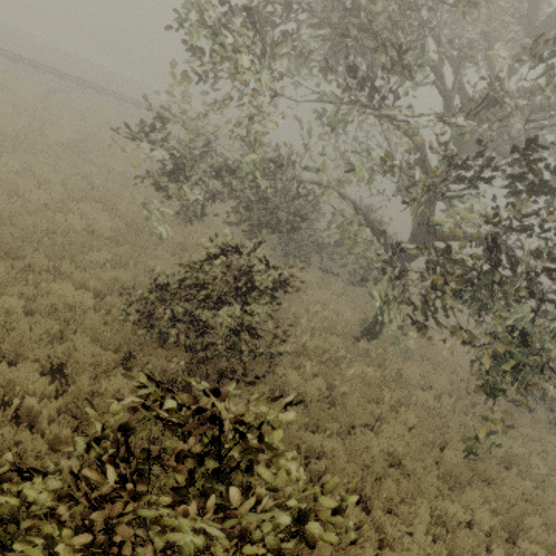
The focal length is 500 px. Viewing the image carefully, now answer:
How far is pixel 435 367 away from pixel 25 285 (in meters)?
10.5

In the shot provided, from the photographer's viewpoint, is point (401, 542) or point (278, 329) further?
point (278, 329)

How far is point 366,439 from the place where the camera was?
28.0 ft

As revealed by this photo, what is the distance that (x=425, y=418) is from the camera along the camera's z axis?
10.7m

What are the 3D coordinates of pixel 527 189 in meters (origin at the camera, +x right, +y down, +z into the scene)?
(3.55, -1.24, 6.70)

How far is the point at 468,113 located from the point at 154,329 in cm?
654

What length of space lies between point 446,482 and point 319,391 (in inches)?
122

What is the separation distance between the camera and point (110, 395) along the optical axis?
277 inches

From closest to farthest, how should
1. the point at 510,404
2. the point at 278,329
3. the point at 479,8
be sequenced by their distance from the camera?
the point at 278,329 < the point at 479,8 < the point at 510,404

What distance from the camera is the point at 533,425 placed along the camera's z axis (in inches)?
508

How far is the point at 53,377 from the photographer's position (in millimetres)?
8124

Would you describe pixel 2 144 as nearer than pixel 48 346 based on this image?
No

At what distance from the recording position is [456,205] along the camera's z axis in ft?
27.0

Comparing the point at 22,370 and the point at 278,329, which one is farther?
the point at 278,329

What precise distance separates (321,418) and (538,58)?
6973 mm

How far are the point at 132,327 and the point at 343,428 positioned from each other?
4.30 m

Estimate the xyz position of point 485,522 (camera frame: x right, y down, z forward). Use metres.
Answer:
(3.69, 4.36, 7.99)

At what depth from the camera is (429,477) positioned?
7.93 m

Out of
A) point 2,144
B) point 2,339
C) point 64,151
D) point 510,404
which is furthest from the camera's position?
point 64,151

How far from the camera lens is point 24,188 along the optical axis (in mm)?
13611

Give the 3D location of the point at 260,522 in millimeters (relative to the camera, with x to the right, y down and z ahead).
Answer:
(-97, 1590, 3118)

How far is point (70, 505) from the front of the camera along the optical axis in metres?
3.43
